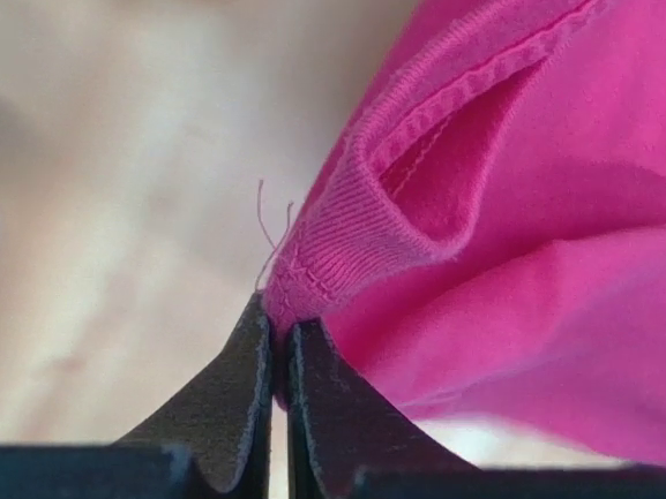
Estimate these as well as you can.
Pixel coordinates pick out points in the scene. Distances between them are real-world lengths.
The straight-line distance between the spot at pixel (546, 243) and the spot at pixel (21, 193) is 25.2 cm.
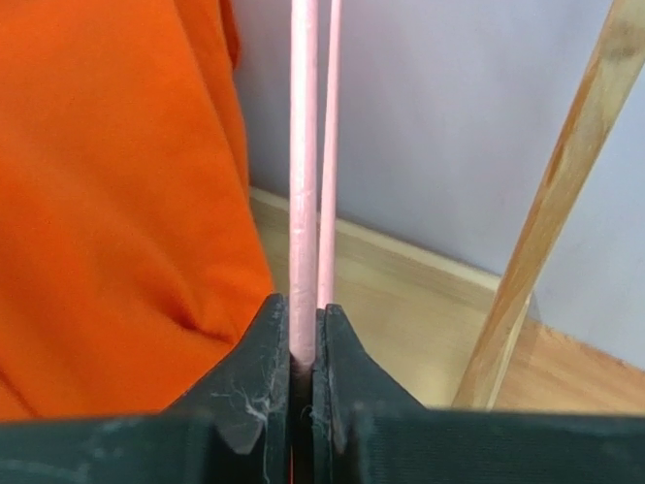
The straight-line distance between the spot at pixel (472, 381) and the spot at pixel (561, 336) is 19.4 cm.
